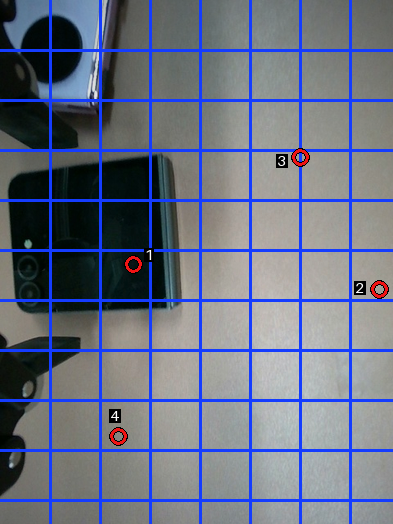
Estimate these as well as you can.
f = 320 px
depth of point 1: 5.8 in
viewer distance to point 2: 5.5 in
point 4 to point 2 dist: 5.8 in
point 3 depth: 5.7 in
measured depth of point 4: 6.4 in
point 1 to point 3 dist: 3.6 in
